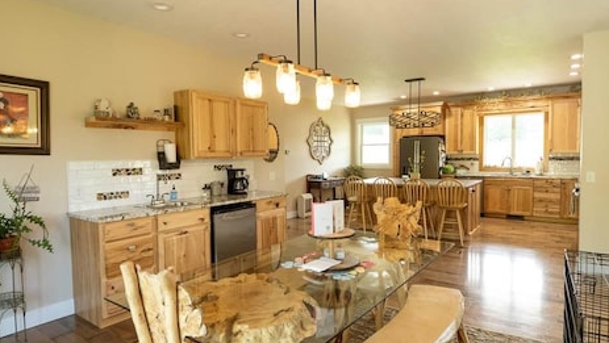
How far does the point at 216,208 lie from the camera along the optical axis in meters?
3.94

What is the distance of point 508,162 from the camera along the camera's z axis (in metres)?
7.68

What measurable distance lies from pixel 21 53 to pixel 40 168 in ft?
3.00

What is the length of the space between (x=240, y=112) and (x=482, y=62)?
3323 millimetres

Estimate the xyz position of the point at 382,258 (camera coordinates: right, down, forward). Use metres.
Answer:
(0.51, 0.57, 2.46)

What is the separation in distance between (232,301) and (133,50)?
303 centimetres

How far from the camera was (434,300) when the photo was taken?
2287 mm

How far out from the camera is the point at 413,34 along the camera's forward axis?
3933 millimetres

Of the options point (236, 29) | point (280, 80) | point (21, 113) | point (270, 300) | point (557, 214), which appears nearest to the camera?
point (270, 300)

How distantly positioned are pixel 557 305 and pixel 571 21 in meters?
2.64

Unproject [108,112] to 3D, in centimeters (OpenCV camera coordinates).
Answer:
(-174, -53, 348)

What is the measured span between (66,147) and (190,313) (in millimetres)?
2692

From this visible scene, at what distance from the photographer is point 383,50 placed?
4533 mm

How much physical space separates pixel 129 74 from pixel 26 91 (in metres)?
0.90

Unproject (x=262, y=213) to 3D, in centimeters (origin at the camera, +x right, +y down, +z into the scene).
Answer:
(-48, 49, 443)

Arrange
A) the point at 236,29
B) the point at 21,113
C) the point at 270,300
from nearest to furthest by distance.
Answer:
the point at 270,300 < the point at 21,113 < the point at 236,29

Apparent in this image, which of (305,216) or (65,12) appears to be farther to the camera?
(305,216)

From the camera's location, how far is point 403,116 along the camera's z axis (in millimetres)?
7042

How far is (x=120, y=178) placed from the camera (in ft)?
12.2

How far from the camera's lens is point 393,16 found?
3.42 meters

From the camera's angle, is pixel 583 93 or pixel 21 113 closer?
pixel 21 113

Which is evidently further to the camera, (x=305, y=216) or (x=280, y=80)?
(x=305, y=216)

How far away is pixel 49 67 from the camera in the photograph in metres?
3.24
